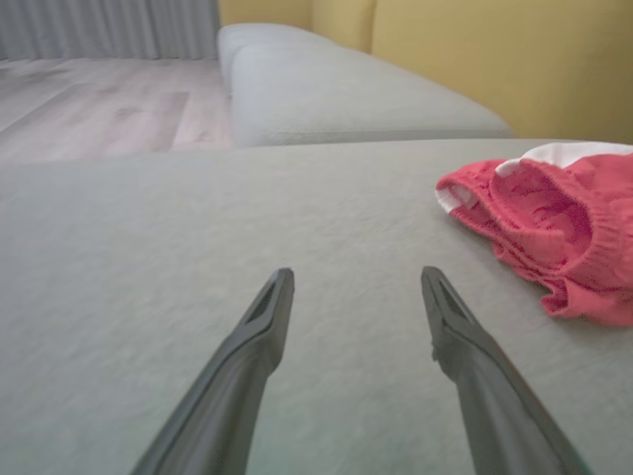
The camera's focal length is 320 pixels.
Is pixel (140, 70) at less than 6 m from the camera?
Yes.
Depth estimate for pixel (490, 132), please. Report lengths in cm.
61.8 cm.
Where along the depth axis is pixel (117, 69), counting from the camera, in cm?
261.3 cm.
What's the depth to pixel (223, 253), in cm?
19.6 cm.
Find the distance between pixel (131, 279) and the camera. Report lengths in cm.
18.0 cm.
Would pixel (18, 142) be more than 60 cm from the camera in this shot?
Yes.
